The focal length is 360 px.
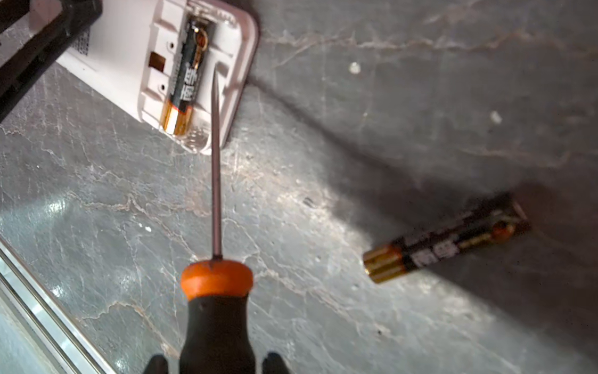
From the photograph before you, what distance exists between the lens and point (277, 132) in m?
0.13

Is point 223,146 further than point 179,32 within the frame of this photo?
Yes

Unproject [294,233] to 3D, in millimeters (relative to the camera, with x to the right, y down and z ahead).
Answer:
(-3, 16, 142)

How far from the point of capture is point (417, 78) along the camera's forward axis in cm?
11.2

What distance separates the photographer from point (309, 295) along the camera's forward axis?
147mm

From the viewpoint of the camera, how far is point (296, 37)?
0.400 feet

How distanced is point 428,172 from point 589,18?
4.6cm

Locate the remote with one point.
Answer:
(125, 7)

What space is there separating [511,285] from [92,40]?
16.9 centimetres

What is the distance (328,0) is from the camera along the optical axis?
11.5 centimetres

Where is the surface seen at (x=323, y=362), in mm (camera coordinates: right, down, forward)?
(8, 65, 153)

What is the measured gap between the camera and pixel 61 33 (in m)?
0.12

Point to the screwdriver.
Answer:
(215, 333)

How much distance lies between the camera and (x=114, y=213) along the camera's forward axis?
188mm

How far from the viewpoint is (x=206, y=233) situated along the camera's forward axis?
0.16 metres

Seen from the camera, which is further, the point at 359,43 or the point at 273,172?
the point at 273,172

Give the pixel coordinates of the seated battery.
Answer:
(183, 73)

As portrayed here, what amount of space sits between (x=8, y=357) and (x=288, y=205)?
1.261 ft

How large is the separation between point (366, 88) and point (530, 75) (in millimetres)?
38
